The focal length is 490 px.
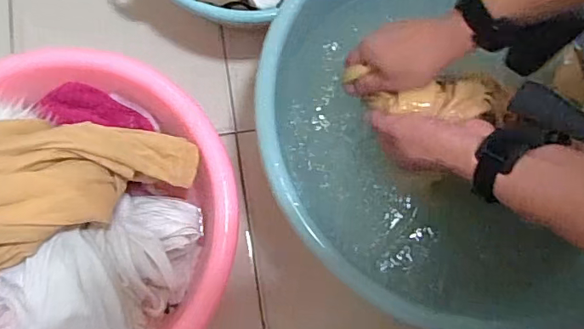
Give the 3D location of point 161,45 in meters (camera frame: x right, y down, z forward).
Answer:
(-0.190, -0.171, 0.697)

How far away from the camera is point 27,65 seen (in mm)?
523

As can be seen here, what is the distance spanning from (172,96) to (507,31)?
13.02 inches

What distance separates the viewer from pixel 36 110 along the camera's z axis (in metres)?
0.52

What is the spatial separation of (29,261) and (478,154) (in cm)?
41.2

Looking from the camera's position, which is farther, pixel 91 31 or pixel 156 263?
pixel 91 31

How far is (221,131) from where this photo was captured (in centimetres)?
66.7

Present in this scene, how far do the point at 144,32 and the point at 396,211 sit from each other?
429 mm

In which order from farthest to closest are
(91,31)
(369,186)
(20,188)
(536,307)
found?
1. (91,31)
2. (369,186)
3. (536,307)
4. (20,188)

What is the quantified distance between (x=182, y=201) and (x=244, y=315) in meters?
0.17

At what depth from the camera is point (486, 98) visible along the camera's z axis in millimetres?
524

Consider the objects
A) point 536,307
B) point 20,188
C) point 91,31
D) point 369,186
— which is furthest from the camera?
point 91,31

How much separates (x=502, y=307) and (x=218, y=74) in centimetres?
44.6

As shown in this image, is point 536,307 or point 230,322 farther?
point 230,322

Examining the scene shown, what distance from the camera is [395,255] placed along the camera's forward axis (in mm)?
552

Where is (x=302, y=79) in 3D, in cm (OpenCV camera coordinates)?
(1.0, -10.1, 59.2)

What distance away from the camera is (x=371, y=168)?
1.936 feet

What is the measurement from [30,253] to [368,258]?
34.4cm

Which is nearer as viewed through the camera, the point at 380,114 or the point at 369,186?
the point at 380,114

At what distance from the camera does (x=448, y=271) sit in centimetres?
53.4

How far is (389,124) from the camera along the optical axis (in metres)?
0.51

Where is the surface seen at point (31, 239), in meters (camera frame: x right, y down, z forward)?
(-0.234, 0.067, 0.421)

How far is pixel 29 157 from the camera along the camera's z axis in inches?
16.98
